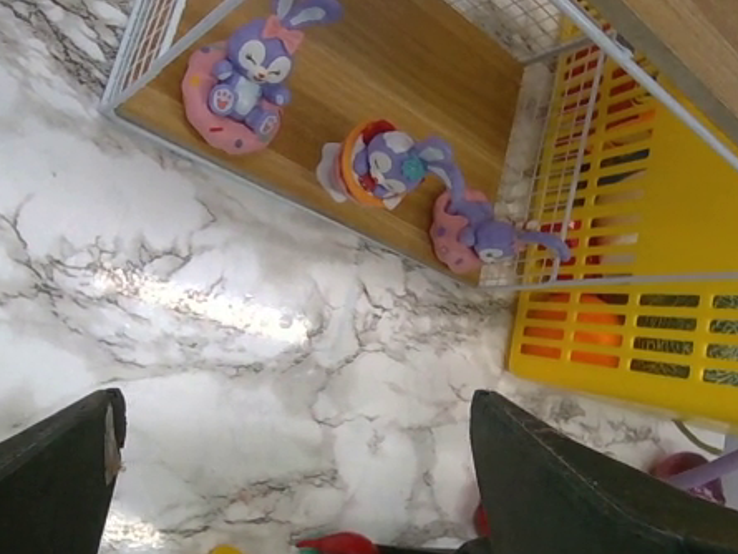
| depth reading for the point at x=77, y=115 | 34 centimetres |
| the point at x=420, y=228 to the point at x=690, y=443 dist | 48 centimetres |
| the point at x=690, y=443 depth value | 74 centimetres |
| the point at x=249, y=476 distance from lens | 39 centimetres |
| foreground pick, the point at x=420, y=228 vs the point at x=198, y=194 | the point at x=198, y=194 |
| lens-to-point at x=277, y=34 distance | 34 centimetres |
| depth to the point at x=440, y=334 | 50 centimetres |
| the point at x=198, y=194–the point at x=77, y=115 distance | 8 centimetres |
